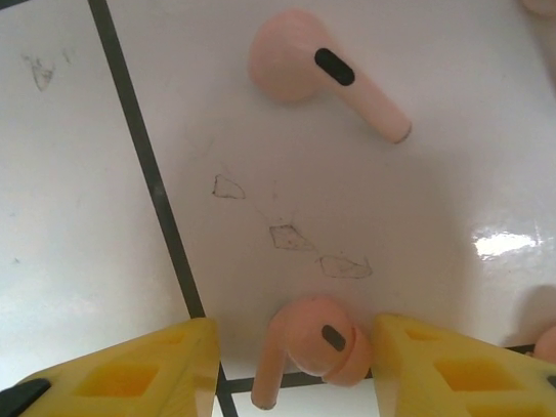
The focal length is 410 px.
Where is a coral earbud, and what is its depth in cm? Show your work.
Position in the image: (312, 331)
Opposite edges: (260, 361), (362, 332)
Size in pixels = √((362 - 260)² + (361 - 332)²) = 106 px
Real size ≈ 2.4 cm
Depth = focal length · real size / size in pixels = 410 · 2.4 / 106 = 9.3 cm
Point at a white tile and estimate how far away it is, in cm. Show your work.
Position in the image: (478, 219)
Opposite edges: (171, 202), (552, 84)
Size in pixels = √((552 - 171)² + (202 - 84)²) = 399 px
Real size ≈ 8.0 cm
Depth = focal length · real size / size in pixels = 410 · 8.0 / 399 = 8.2 cm
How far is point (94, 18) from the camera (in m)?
0.083
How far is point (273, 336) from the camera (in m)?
0.091
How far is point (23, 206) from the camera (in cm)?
9.7
